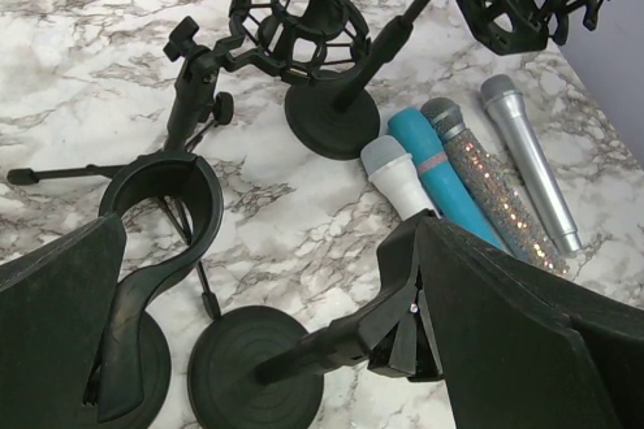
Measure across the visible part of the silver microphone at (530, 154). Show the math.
Real span ≈ 23.0 cm
Edges: (492, 78), (577, 249)
Span in pixels = √((577 − 492)² + (249 − 78)²) = 191 px
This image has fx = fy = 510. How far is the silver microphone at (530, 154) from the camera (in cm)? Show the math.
Depth = focal length × real span ÷ span in pixels = 510 × 23.0 ÷ 191 = 61.4 cm
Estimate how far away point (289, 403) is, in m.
0.395
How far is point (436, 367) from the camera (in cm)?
22.2
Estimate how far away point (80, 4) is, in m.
0.509
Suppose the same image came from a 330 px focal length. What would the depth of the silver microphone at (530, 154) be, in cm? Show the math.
Depth = focal length × real span ÷ span in pixels = 330 × 23.0 ÷ 191 = 39.7 cm
